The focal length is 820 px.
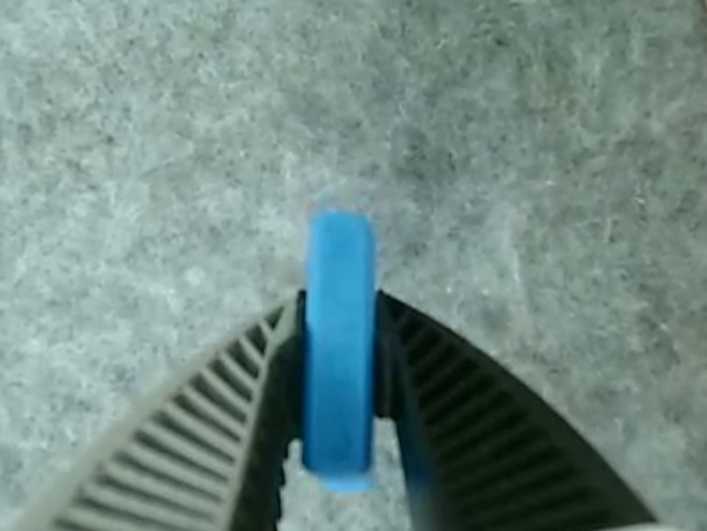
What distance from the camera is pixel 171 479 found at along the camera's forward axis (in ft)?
0.305

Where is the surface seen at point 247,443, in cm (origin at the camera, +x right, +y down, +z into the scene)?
(-1.2, 2.0, 9.7)

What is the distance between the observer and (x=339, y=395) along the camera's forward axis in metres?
0.117

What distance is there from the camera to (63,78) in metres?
0.156

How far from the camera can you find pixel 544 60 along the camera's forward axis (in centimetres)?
14.9

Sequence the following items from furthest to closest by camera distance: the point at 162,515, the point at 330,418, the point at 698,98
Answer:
1. the point at 698,98
2. the point at 330,418
3. the point at 162,515

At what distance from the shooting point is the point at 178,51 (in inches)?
6.04

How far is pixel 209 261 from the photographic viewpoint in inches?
6.39

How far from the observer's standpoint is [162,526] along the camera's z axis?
8.6 cm

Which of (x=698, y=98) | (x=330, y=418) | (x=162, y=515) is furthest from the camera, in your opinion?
(x=698, y=98)

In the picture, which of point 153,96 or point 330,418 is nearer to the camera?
point 330,418

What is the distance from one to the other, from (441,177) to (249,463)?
77 mm

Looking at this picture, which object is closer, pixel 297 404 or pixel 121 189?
pixel 297 404

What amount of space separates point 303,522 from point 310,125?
8.4 centimetres

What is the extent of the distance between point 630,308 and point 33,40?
0.410 feet

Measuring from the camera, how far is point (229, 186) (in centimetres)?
15.8

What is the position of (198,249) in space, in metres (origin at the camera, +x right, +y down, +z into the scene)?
(-0.030, -0.003, 0.162)

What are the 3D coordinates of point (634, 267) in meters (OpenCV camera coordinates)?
(0.054, 0.000, 0.157)

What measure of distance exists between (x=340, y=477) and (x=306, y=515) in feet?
0.212

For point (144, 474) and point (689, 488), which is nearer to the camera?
point (144, 474)

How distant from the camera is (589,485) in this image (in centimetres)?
9.0

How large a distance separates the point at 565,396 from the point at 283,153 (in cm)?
7.4

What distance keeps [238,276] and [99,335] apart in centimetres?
3.1
